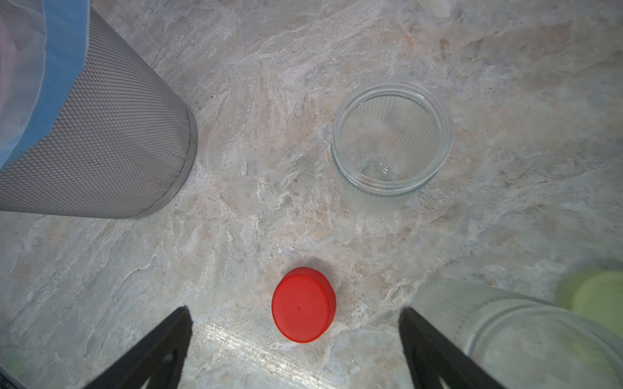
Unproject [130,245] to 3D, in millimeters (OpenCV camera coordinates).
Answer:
(-257, 73, 336)

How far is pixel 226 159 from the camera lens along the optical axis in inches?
12.97

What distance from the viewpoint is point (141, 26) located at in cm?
44.5

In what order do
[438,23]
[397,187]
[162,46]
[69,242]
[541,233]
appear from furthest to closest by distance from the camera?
[162,46] → [69,242] → [438,23] → [541,233] → [397,187]

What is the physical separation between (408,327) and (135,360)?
0.096 metres

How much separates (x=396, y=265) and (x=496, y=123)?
19.5 cm

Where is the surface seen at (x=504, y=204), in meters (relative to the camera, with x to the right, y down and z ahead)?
(0.225, 0.010, 0.236)

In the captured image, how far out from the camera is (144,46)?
43.0 centimetres

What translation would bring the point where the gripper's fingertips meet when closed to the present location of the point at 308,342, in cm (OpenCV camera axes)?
(1.1, 9.3, 13.3)

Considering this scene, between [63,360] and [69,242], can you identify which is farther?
[69,242]

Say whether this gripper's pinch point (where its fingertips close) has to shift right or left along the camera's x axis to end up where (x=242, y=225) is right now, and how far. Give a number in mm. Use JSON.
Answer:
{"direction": "left", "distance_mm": 76}

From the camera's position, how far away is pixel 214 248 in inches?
11.93

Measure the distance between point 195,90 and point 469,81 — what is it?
0.404 metres

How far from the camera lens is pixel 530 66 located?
260 millimetres

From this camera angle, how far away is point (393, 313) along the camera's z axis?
23.9 cm

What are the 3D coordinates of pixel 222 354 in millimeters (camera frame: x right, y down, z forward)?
(-94, 185, 270)

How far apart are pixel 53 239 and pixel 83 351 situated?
189mm

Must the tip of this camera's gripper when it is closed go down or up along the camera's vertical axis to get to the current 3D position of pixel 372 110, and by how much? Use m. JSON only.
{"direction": "up", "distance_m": 0.113}

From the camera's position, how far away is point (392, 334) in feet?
0.771

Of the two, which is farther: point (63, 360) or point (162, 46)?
point (162, 46)

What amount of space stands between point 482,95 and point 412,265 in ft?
0.698

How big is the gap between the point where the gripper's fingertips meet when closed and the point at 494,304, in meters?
0.117

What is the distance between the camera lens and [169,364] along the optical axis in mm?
81

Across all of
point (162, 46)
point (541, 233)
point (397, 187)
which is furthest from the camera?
point (162, 46)

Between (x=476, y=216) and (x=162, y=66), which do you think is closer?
(x=476, y=216)

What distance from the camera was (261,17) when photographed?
1.235 ft

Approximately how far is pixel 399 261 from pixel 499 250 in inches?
3.90
